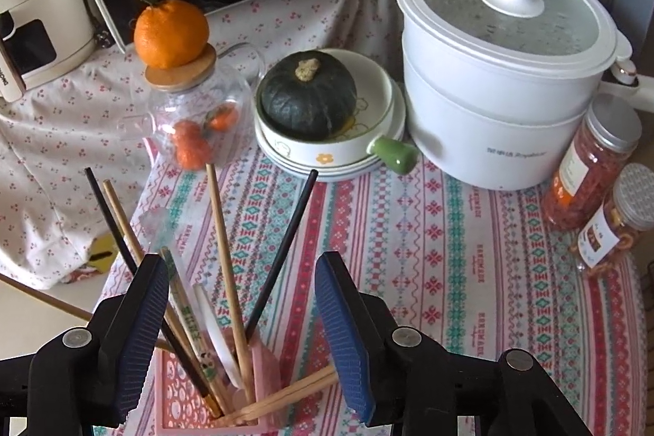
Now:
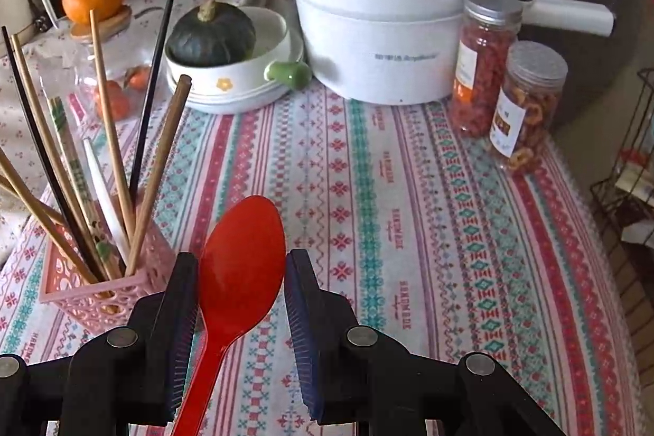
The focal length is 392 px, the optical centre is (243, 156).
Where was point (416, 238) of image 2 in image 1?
[495, 345]
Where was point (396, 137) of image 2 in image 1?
[491, 228]
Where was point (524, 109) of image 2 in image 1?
[618, 237]
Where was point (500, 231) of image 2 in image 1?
[567, 340]
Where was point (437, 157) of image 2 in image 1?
[526, 255]
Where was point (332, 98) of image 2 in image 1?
[430, 168]
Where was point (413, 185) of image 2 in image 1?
[501, 287]
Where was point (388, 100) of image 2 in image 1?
[488, 185]
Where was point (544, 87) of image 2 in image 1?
[641, 226]
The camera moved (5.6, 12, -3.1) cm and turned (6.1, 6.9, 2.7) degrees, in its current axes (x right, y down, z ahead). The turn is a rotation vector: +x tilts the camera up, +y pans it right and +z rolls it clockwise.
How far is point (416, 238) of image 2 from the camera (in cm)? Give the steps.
Same point in image 1: (495, 345)
Lens distortion: too large to triangulate
Depth ≈ 30.5 cm
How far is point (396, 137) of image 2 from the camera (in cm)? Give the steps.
Same point in image 1: (491, 228)
Lens distortion: too large to triangulate
Depth ≈ 39.1 cm
